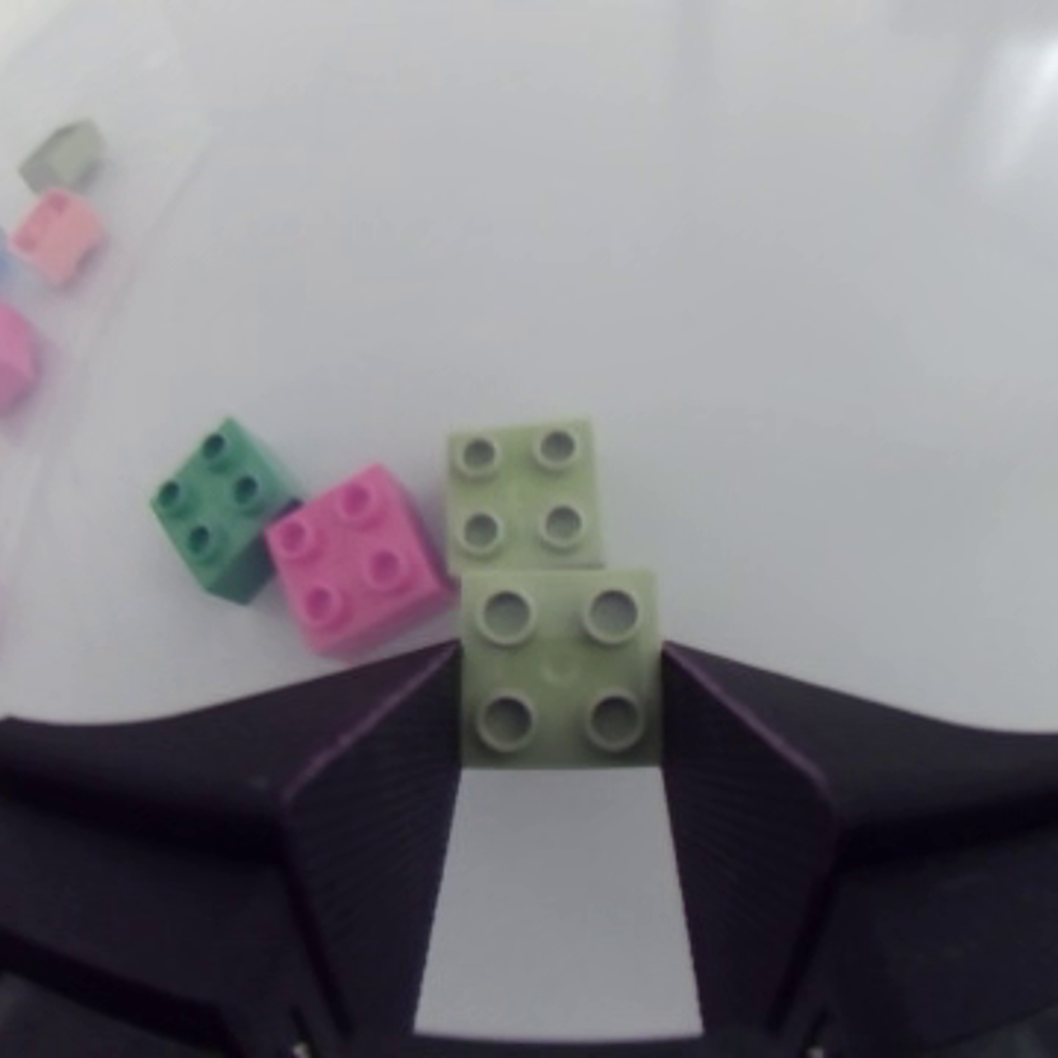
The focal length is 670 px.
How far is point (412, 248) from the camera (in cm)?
18.3
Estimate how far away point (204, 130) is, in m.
0.223
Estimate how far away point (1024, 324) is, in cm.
15.6
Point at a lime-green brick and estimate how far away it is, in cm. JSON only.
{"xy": [562, 653], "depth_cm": 10.1}
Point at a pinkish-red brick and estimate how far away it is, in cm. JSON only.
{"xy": [362, 553], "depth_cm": 13.1}
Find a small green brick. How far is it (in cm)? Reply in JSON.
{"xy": [227, 504], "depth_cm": 13.9}
